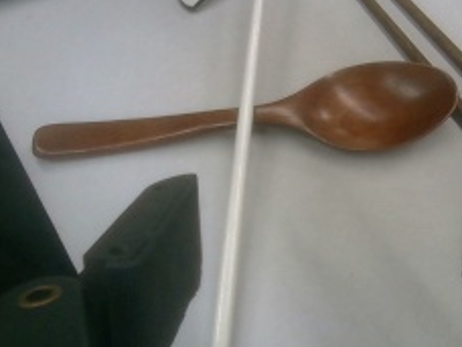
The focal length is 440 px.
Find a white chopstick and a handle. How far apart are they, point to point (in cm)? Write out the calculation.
White chopstick: at (223, 325), depth ≈ 16.9 cm
Handle: at (86, 136), depth ≈ 19.3 cm
Offset in the image plane ≈ 9.8 cm
Depth offset = 19.3 - 16.9 = 2.4 cm
Straight-line distance = sqrt(offset in the image plane^2 + depth offset^2) = sqrt(9.8^2 + 2.4^2) = 10.1 cm
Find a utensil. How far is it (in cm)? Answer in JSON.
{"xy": [375, 104], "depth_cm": 17.9}
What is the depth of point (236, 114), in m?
0.190
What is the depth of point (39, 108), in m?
0.205
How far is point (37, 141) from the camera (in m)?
0.191
